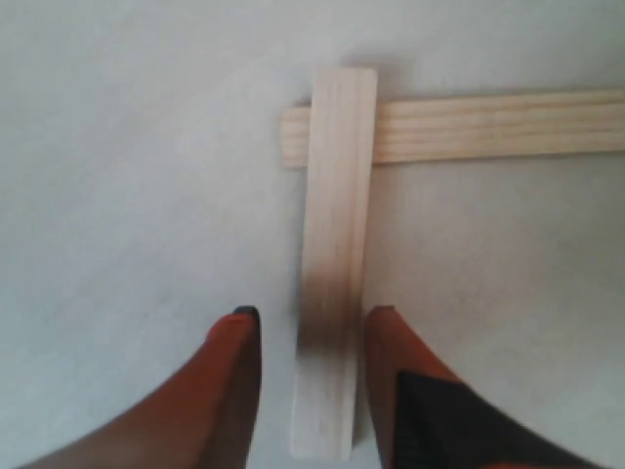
nearer of point 376,420 and point 479,225	point 376,420
viewer distance to point 324,226 (m)	0.131
distance camera to point 325,195 (m)	0.131
